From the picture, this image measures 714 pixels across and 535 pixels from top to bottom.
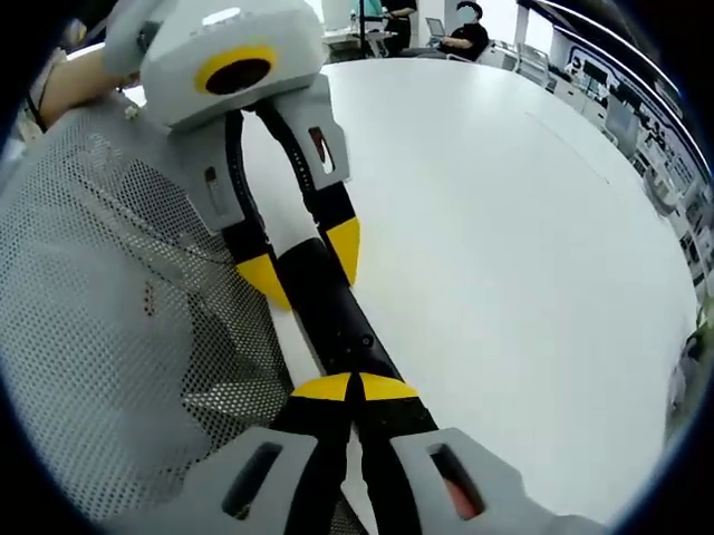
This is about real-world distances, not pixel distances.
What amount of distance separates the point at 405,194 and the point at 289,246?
116 mm

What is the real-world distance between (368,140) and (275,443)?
11.57 inches

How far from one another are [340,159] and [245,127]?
312 mm

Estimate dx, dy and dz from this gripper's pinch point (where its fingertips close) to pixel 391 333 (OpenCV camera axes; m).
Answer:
(0.013, -0.011, 0.025)

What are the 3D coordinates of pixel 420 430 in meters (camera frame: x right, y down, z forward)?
(0.021, 0.052, 0.060)

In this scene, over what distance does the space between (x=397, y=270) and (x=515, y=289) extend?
0.101 metres

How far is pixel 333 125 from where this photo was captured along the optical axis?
0.103 metres

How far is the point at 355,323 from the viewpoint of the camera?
141mm

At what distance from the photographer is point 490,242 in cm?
18.1

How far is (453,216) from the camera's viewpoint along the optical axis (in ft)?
0.643

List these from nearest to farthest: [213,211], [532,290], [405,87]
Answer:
[213,211] → [532,290] → [405,87]

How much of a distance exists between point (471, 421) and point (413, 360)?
62 millimetres

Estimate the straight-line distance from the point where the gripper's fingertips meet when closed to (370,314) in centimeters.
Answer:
3.9

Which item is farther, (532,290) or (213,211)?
(532,290)

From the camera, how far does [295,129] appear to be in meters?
0.099

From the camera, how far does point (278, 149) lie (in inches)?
10.27

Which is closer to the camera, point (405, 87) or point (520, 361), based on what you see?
point (520, 361)

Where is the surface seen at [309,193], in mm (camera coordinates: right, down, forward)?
(-24, -39, 119)

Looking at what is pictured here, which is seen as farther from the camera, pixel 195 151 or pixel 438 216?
pixel 438 216

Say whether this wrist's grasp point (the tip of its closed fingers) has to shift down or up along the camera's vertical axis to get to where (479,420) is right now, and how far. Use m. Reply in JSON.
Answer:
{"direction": "down", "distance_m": 0.047}

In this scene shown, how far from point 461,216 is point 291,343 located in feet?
0.577

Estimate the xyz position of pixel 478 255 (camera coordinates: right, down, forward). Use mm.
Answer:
(102, -10, 176)

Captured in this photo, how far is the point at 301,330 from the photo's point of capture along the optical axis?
0.155 meters

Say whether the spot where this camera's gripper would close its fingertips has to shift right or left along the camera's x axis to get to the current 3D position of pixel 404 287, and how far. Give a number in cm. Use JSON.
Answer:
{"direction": "right", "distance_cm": 2.5}

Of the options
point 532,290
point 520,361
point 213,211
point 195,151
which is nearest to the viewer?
point 195,151

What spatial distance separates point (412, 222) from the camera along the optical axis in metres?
0.195

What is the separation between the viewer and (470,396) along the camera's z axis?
0.127m
